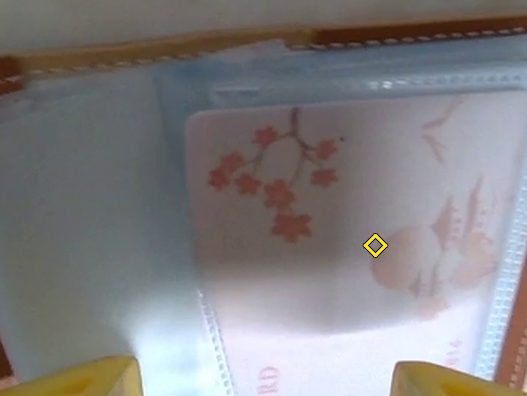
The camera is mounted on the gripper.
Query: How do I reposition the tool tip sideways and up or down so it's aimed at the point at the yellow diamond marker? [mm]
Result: right: 18 millimetres, then up: 19 millimetres
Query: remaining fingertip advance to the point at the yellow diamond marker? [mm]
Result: 12 millimetres
